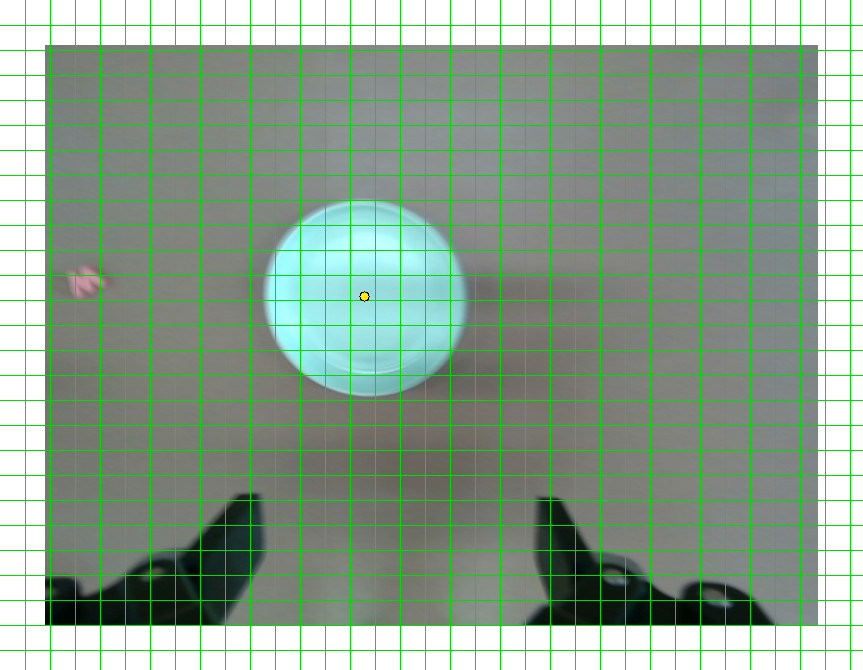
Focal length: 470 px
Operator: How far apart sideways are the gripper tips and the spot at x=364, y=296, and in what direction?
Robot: Left 5.9 centimeters.
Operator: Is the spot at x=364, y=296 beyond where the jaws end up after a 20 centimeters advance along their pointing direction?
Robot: Yes.
